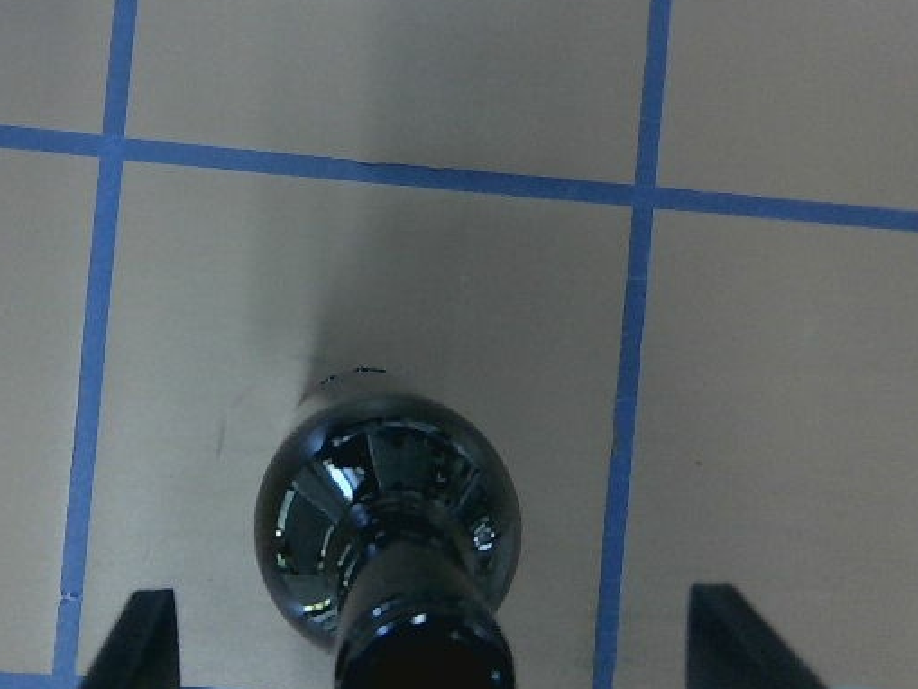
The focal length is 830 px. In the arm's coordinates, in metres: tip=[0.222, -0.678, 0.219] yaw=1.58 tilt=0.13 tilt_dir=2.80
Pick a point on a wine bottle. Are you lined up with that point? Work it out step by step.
Wine bottle: pixel (385, 495)
Going straight down, the gripper lands at: (426, 607)
Gap right in the picture ≈ -0.005 m
Gap up in the picture ≈ 0.012 m
Picture right, in the arm's axes = (cos(yaw), sin(yaw)) = (cos(1.58), sin(1.58)) = (-0.009, 1.000)
Picture up, in the arm's axes = (-sin(yaw), cos(yaw)) = (-1.000, -0.009)
Move = gap right × picture right + gap up × picture up = -0.005 × (-0.009, 1.000) + 0.012 × (-1.000, -0.009) = (-0.012, -0.005) m
Goal = tip + move = (0.222, -0.678) + (-0.012, -0.005) = (0.210, -0.683) m
Distance to move = √((-0.012)² + (-0.005)²) = 0.013 m
Lined up (within 0.02 m)? 0.013 < 0.02, so yes
